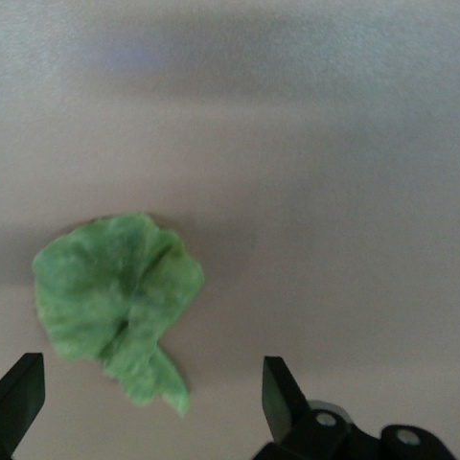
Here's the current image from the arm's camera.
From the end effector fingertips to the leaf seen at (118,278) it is 64 millimeters.
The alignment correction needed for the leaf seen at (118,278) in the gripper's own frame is 23 millimeters to the left and 33 millimeters up.
